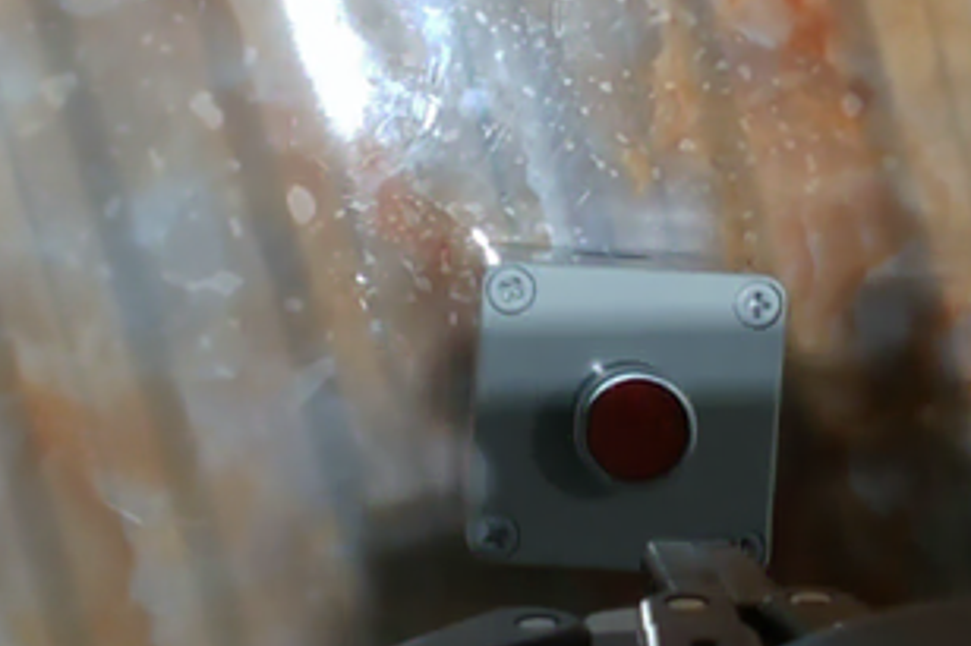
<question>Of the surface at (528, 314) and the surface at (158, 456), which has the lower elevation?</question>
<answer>The surface at (158, 456)</answer>
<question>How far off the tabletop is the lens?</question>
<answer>Around 42.6 cm</answer>
